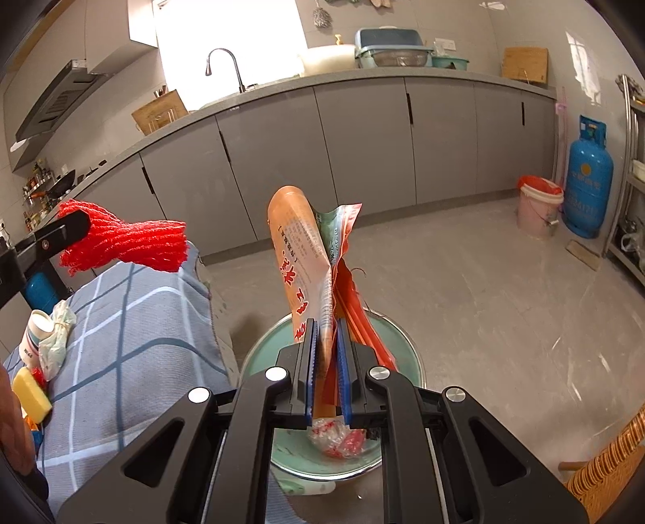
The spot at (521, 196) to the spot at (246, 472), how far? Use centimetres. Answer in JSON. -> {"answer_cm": 139.2}
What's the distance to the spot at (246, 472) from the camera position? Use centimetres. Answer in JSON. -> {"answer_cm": 3.8}
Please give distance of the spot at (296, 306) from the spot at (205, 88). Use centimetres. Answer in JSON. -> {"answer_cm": 167.9}
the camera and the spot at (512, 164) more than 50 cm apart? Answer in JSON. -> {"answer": true}
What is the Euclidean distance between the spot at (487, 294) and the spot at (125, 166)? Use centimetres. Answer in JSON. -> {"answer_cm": 169.3}
